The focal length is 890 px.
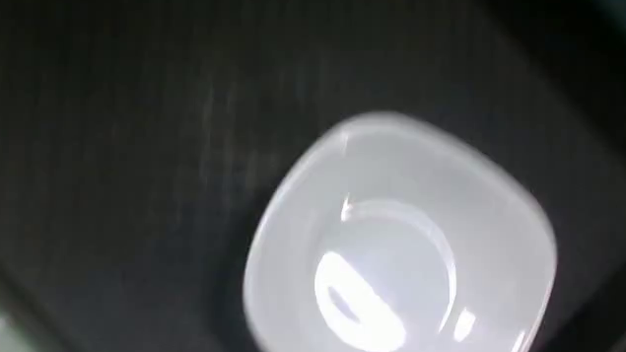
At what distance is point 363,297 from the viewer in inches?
14.90

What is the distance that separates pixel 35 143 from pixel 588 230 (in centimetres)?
25.8

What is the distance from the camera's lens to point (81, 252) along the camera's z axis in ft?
1.220

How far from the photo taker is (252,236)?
1.278 feet

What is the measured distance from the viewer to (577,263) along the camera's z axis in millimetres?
428

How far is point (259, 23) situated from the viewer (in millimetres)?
408

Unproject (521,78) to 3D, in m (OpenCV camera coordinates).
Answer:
(0.102, -0.047, 0.437)

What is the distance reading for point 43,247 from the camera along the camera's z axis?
0.369 m

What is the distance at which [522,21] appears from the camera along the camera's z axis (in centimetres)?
44.2

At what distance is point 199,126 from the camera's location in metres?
0.392

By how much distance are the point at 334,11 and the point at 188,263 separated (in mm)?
136

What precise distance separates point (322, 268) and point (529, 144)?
12.7 cm

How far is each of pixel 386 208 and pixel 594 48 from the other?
147 millimetres

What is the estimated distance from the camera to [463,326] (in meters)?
0.387

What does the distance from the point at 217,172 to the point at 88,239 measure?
0.062 meters

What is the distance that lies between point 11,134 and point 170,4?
0.089m

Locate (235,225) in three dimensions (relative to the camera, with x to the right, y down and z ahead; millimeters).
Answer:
(-34, 22, 389)

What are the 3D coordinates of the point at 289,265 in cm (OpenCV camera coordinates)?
(-1.0, 3.7, 36.9)
